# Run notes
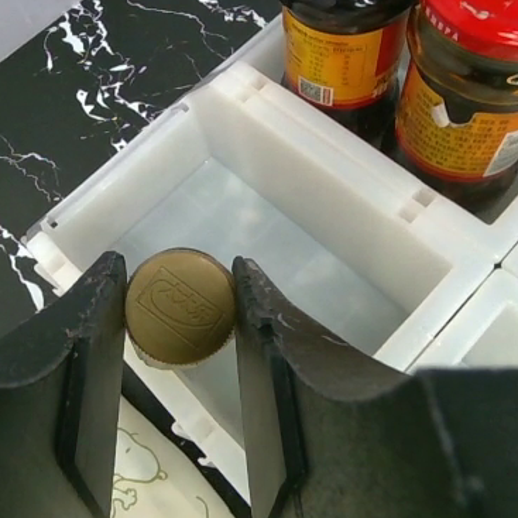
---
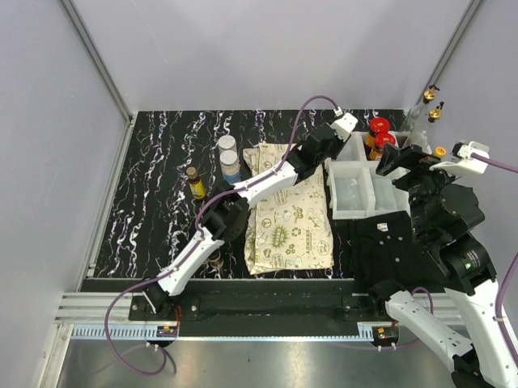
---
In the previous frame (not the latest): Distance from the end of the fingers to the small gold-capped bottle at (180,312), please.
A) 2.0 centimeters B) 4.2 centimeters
A
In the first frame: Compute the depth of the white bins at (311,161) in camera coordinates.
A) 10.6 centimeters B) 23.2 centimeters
B
